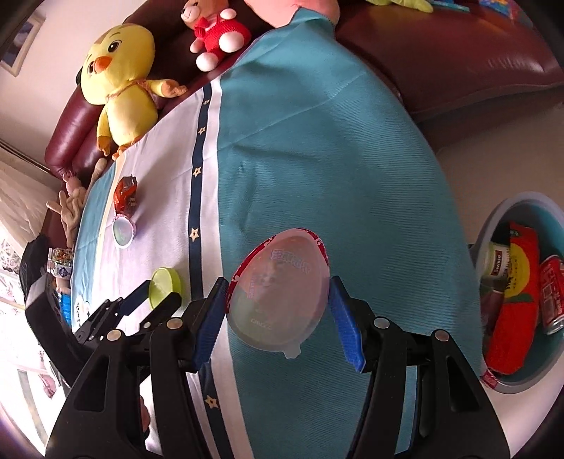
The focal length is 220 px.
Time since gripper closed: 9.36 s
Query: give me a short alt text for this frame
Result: Gripper over a teal cloth, plush toys behind
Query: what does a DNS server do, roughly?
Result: Translates domain names into IP addresses
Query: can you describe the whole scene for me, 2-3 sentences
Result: A black gripper with blue-grey fingers is at a round, pale pinkish object with a red edge, above a surface covered in teal cloth with a white and navy star-patterned stripe. A yellow plush bird and other soft toys sit along a dark red padded seat at the back. On the right, a round teal tub holds a red packet and some cans or similar containers.
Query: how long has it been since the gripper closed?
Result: It has been 9.36 s since the gripper closed.
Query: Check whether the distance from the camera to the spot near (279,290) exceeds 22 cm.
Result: No
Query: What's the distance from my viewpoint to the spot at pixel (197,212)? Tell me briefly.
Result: About 23.6 cm from the camera.
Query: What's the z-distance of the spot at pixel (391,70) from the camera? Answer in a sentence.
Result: I'd estimate 29.0 cm.
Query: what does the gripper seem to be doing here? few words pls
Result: Holding or grasping a round pinkish object
